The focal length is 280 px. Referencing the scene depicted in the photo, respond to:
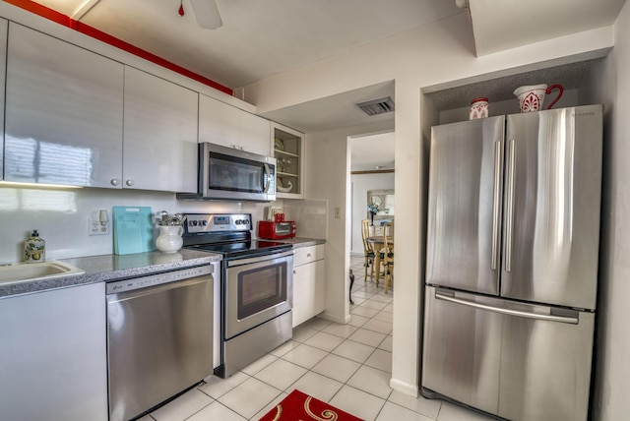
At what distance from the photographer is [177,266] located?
1.74 metres

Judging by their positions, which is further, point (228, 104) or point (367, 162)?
point (367, 162)

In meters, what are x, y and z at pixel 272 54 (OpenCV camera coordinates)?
(-0.35, -1.28, 2.28)

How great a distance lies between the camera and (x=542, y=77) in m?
1.79

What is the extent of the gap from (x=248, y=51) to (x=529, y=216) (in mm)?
2289

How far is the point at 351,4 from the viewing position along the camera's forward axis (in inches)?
67.7

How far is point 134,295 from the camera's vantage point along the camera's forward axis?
1543 millimetres

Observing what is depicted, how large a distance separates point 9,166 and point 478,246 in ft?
8.57

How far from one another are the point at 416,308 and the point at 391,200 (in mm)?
5918

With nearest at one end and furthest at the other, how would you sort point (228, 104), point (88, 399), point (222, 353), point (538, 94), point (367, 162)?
1. point (88, 399)
2. point (538, 94)
3. point (222, 353)
4. point (228, 104)
5. point (367, 162)

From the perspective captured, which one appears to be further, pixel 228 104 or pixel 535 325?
pixel 228 104

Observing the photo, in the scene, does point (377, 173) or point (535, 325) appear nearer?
point (535, 325)

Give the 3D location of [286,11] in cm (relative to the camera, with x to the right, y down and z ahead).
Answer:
(-18, -128, 178)

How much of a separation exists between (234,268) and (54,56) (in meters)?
1.62

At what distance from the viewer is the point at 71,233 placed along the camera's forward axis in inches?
71.5

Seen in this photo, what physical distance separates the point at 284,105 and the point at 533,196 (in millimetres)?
2001

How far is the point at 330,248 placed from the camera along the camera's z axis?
126 inches

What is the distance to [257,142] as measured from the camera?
9.05 ft

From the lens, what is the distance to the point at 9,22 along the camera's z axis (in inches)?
54.6

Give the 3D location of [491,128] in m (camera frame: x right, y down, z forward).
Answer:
(1.07, -0.50, 1.67)

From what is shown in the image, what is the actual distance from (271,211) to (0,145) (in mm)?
2146

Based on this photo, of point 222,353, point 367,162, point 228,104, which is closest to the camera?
point 222,353

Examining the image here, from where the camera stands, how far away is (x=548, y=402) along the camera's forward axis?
5.02 ft
